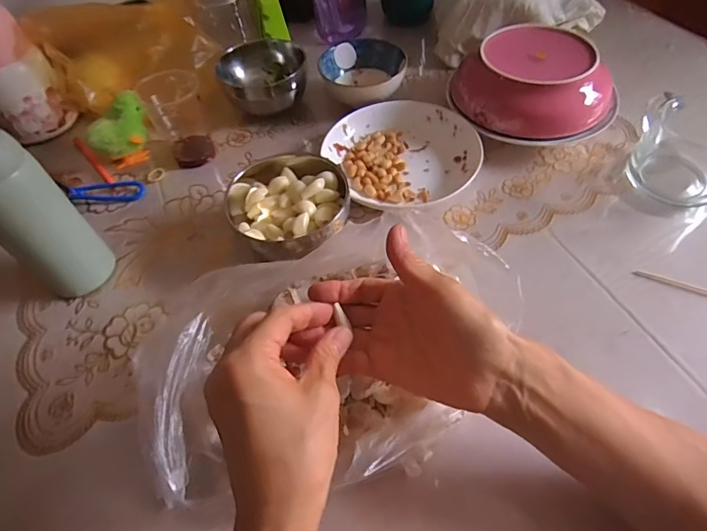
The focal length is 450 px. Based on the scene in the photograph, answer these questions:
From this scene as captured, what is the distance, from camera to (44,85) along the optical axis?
578 mm

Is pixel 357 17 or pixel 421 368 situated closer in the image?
pixel 421 368

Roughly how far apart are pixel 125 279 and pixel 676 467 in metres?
0.475

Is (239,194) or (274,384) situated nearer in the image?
(274,384)

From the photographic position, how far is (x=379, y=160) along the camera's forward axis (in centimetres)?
51.9

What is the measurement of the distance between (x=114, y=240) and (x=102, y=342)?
12.8cm

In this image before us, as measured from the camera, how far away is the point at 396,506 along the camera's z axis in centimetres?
31.9

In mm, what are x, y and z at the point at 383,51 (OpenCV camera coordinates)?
(42, -291, 604)

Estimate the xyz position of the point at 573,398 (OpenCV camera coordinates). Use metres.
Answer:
(0.132, 0.080, 0.266)

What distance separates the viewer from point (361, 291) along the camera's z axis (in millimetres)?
331

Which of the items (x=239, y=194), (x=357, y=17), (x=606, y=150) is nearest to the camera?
(x=239, y=194)

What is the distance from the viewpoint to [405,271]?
0.283 m

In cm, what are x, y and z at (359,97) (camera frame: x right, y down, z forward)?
(0.8, -20.8, 55.4)

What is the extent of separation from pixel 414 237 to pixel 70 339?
13.11 inches

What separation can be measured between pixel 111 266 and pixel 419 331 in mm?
341

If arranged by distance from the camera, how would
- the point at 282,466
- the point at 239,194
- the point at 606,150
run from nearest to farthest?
1. the point at 282,466
2. the point at 239,194
3. the point at 606,150

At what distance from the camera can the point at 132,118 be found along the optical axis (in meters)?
0.538

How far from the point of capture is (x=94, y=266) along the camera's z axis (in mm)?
454

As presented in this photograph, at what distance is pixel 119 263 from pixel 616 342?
0.481 metres

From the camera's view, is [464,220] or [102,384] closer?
[102,384]

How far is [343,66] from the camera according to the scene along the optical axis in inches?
23.92

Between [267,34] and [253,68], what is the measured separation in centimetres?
7.9

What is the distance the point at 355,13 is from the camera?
0.705 metres
